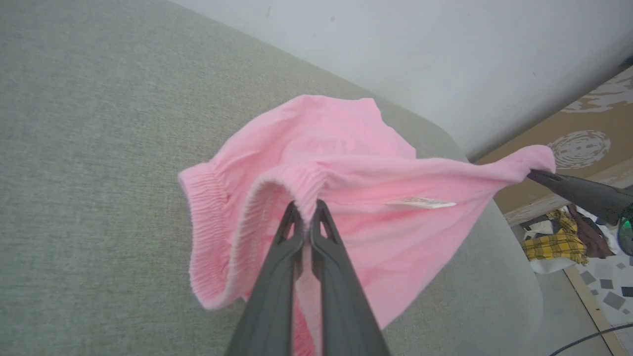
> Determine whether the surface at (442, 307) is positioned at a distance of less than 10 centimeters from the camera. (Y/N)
N
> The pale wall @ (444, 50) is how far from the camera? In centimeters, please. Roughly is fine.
62 centimeters, roughly.
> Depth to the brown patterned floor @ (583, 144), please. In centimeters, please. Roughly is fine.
Around 76 centimeters.
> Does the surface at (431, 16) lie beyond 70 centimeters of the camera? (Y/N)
N
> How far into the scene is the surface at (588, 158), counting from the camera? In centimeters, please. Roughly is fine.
Maybe 74 centimeters.
